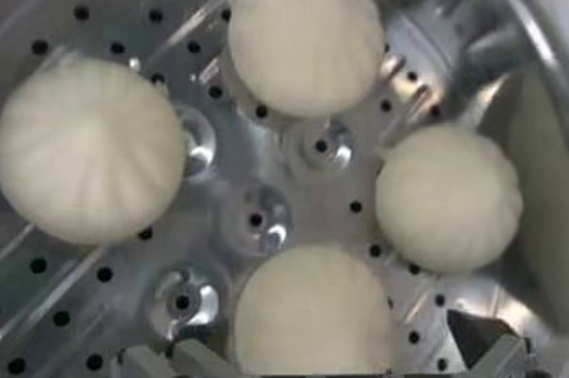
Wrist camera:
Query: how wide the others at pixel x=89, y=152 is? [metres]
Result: ~0.073 m
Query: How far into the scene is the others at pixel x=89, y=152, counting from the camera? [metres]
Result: ~0.201 m
